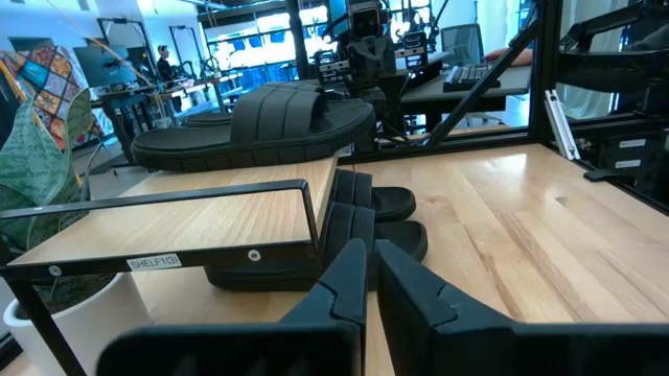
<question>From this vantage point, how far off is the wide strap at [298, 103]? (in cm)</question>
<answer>29.0 cm</answer>
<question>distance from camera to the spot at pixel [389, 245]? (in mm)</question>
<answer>98 mm</answer>
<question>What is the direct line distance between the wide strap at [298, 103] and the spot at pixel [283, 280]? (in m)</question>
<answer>0.185 m</answer>
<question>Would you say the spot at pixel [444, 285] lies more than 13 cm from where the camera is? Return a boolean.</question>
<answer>False</answer>
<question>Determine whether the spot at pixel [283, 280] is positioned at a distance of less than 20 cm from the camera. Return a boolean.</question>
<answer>False</answer>
